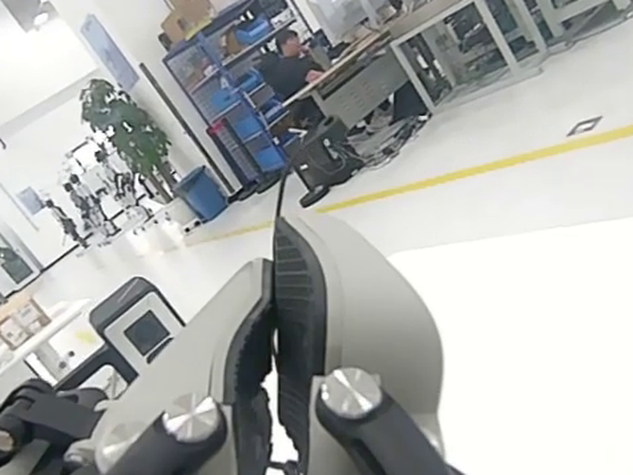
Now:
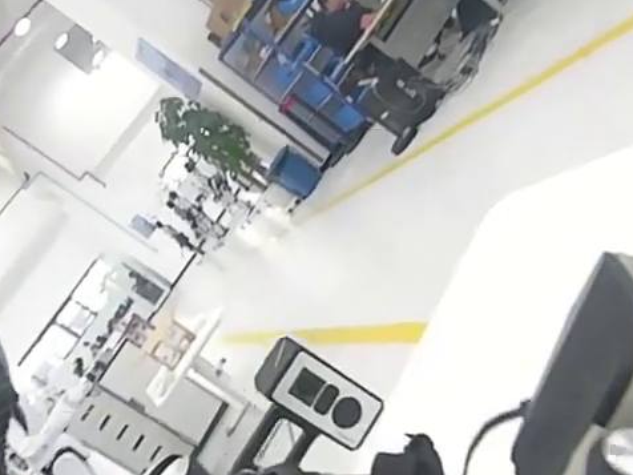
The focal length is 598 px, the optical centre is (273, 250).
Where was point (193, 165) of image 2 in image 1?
[104, 156]
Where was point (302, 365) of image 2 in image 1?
[149, 306]
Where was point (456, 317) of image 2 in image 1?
hidden
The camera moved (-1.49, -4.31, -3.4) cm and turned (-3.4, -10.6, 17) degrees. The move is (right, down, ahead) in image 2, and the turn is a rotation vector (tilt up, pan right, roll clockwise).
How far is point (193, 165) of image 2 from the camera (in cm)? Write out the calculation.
Same point in image 1: (104, 156)
Lens distortion: small
Without the rotation = (104, 156) rotated by (3.4, 10.6, -17) degrees = (192, 160)
Disparity in y = 160 - 165 = -5 px, too small to triangulate
Depth by eye: about 625.6 cm
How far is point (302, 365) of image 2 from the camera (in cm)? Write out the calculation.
Same point in image 1: (149, 306)
Lens distortion: small
Without the rotation = (149, 306) rotated by (3.4, 10.6, -17) degrees = (276, 287)
Disparity in y = 287 - 365 = -78 px
Pixels from centre = 287 - 250 = 37 px
Depth = (focal length * move down - pixels from centre * move ahead) / disparity = (598 * (-4.31) - 37 * (-3.4)) / (-78) = (-2577.38 - (-125.8)) / (-78) = -2451.58 / (-78) = 31.4 cm
